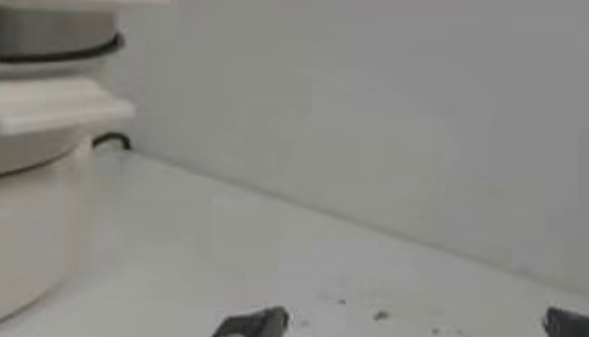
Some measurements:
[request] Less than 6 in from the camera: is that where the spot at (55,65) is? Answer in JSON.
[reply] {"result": false}
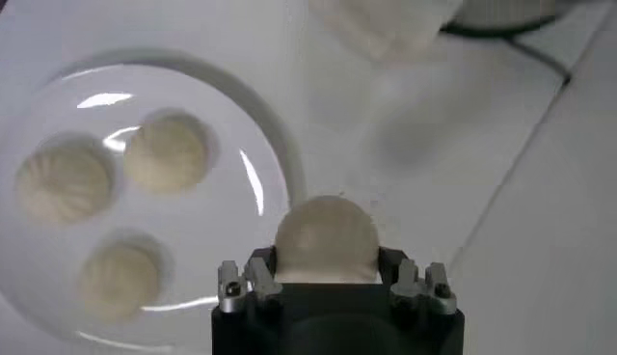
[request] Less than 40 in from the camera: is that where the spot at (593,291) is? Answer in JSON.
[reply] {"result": true}
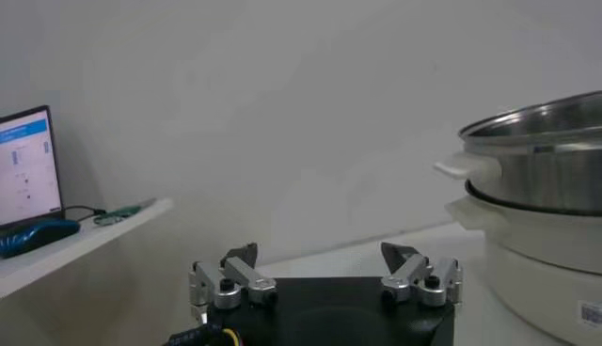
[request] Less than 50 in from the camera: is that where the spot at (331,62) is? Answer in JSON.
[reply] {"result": true}
